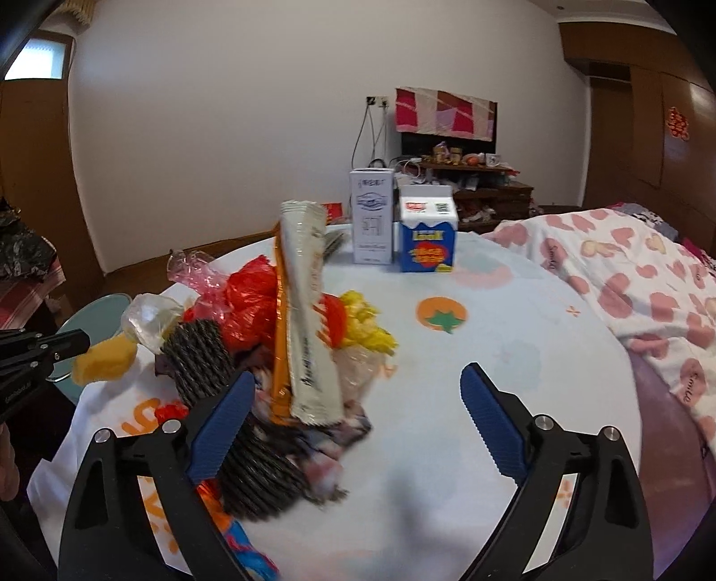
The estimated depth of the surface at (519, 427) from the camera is 6 centimeters.
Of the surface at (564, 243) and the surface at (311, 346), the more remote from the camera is the surface at (564, 243).
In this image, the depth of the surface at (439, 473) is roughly 14 centimeters.
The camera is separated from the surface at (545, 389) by 18 centimeters.
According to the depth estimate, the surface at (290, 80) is 148 centimeters from the camera.
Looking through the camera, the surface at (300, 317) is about 16 centimeters away.
